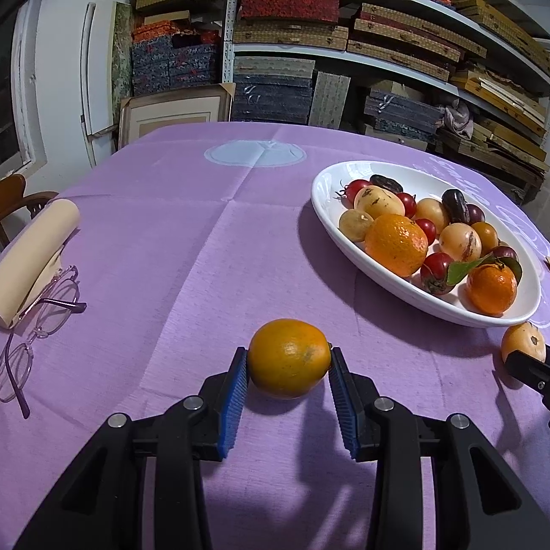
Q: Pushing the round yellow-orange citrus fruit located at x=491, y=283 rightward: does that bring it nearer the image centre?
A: No.
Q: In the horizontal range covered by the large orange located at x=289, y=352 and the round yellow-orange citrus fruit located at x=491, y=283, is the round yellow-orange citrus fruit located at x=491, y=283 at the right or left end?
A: Right.
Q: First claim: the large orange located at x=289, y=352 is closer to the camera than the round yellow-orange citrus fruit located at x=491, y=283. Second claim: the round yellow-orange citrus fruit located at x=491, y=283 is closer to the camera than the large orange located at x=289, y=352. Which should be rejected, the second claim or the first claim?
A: The second claim.
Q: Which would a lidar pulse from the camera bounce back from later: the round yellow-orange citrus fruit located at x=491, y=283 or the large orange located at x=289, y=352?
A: The round yellow-orange citrus fruit.
